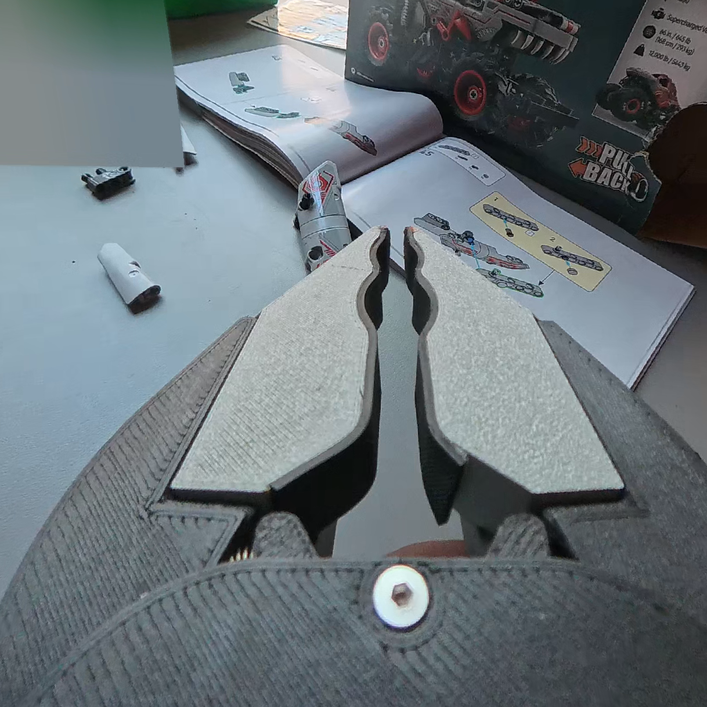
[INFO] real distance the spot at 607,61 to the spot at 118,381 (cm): 28.9
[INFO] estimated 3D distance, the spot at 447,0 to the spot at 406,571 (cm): 32.7
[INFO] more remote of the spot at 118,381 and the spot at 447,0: spot at 447,0
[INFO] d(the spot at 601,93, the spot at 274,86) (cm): 23.5
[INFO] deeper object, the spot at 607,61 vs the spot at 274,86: spot at 274,86
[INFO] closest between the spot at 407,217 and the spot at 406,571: spot at 406,571
